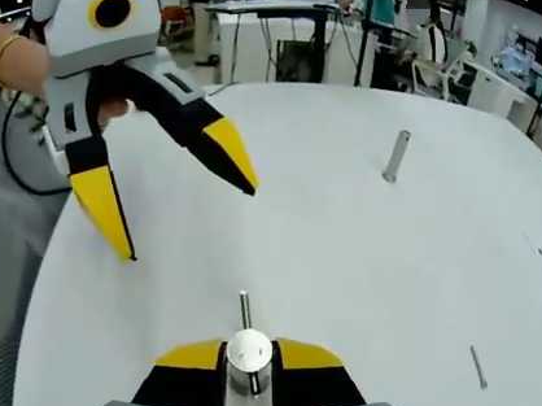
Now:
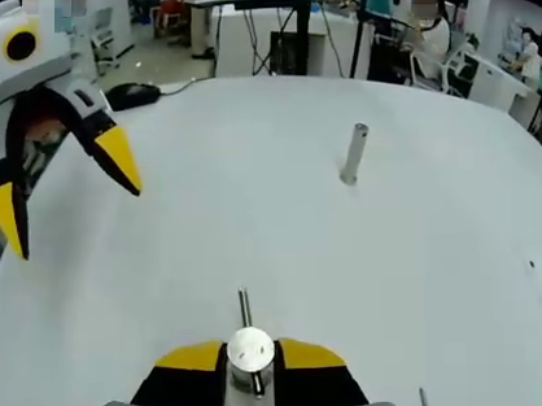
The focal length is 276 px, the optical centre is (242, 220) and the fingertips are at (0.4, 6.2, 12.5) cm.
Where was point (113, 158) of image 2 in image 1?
[226, 151]
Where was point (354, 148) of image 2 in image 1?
[397, 151]
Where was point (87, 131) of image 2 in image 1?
[185, 120]
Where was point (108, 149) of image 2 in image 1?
[220, 141]
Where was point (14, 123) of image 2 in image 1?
[91, 100]
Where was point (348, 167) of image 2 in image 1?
[389, 168]
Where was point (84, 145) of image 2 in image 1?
[175, 135]
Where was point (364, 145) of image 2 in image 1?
[405, 149]
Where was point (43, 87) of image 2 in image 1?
[123, 65]
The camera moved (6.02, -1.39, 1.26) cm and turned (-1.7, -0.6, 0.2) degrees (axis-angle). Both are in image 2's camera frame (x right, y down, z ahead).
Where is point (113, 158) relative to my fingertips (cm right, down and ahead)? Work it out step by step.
In image 1: (226, 151)
Lens distortion: too large to triangulate
Depth by eye: about 15.0 cm
Right of the camera: about -7.7 cm
Down from the camera: about -3.7 cm
Offset = (right, down, depth) - fingertips = (-7.7, -3.7, 15.0) - (0.4, 6.2, 12.5) = (-8.1, -9.9, 2.5) cm
Would closing now pinch that exact spot? no
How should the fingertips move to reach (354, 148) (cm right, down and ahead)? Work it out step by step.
In image 1: (397, 151)
Lens distortion: too large to triangulate
Depth by eye: about 23.7 cm
Right of the camera: about 10.5 cm
Down from the camera: about -6.7 cm
Offset = (right, down, depth) - fingertips = (10.5, -6.7, 23.7) - (0.4, 6.2, 12.5) = (10.1, -12.9, 11.2) cm
Would closing now pinch that exact spot? no
